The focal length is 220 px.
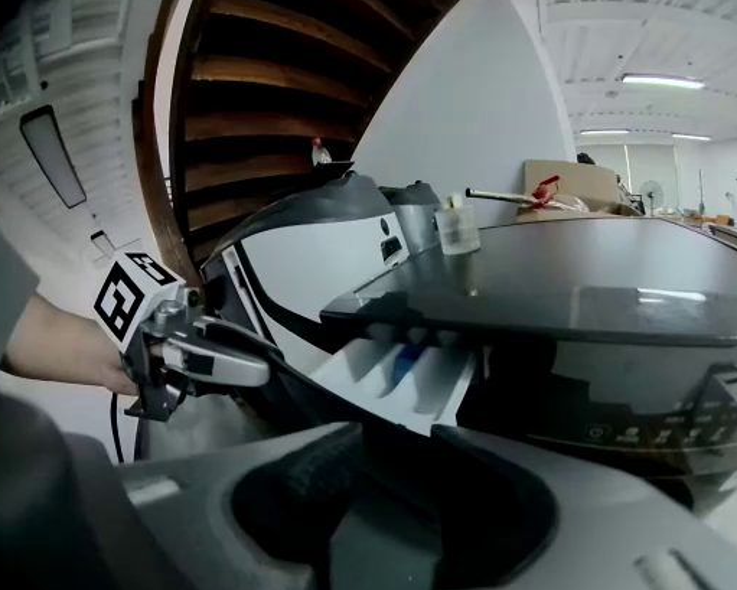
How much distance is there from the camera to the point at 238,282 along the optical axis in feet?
1.97

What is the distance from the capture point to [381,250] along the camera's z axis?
0.61 m

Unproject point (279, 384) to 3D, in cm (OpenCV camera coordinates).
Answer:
(-9.4, 9.0, 20.8)

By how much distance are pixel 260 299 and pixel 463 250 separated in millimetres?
525

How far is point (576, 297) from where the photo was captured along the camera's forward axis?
0.392 feet

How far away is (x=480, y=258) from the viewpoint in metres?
0.27

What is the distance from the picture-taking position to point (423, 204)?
3.662ft

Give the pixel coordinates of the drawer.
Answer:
[418,375]

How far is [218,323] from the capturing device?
0.753ft

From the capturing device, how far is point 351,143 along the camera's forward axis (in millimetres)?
1580

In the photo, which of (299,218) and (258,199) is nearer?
(299,218)

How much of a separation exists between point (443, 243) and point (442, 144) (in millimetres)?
1375

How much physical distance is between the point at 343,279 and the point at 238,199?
1.38 m

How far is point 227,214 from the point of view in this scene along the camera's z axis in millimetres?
1342

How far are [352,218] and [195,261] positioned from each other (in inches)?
57.20

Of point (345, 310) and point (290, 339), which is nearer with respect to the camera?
point (345, 310)

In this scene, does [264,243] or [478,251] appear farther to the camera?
[264,243]

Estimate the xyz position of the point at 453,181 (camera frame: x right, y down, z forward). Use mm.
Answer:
(570, -806, 1367)
